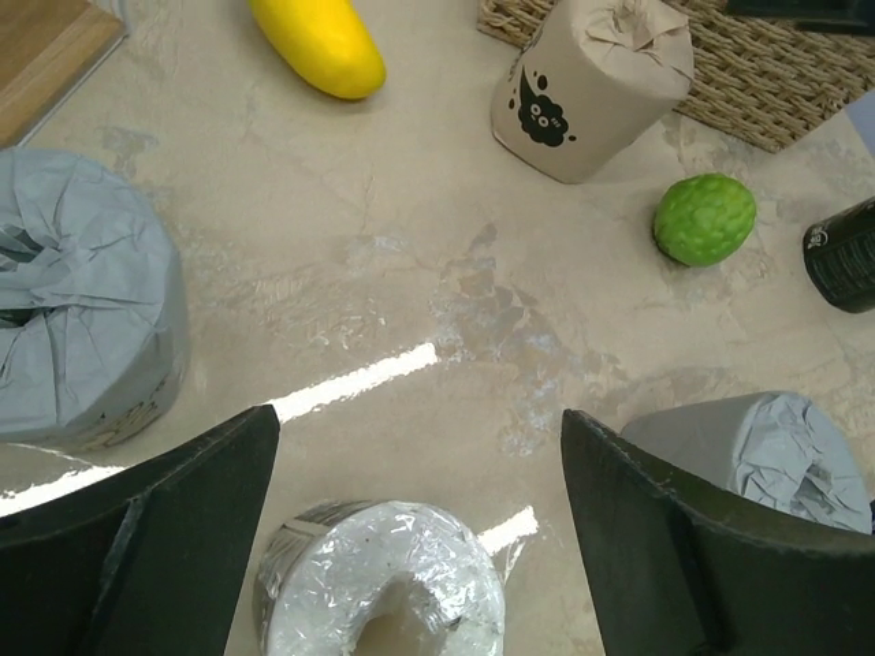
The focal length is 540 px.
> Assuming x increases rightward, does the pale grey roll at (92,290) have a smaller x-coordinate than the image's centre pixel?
yes
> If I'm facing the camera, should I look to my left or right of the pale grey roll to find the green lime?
left
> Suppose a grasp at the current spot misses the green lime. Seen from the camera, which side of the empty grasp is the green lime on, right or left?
right
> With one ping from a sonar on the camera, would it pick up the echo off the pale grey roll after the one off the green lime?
no
